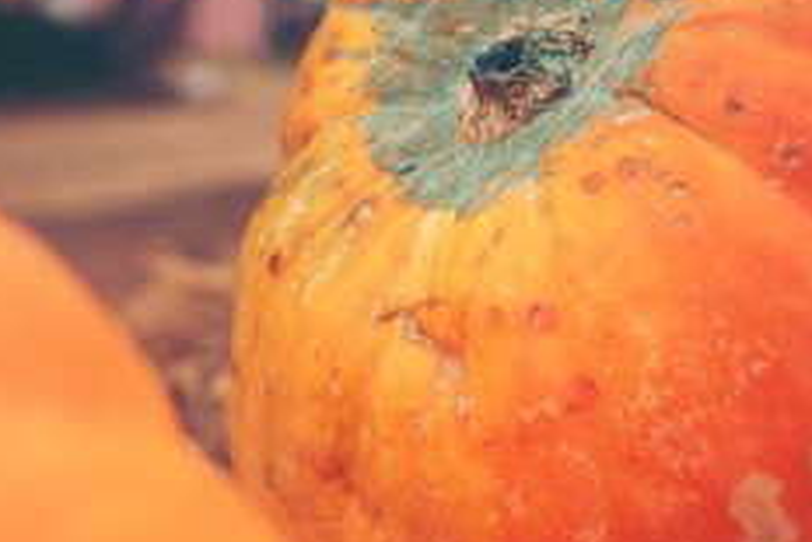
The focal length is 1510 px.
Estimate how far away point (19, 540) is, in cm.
30.0
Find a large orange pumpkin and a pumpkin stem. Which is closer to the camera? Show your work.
Large orange pumpkin: pixel (747, 354), depth ≈ 47.3 cm
Pumpkin stem: pixel (523, 75), depth ≈ 56.5 cm
Compare the depths: 47.3 < 56.5
Closer to the camera: large orange pumpkin
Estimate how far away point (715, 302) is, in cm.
48.0
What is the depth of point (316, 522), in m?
0.549
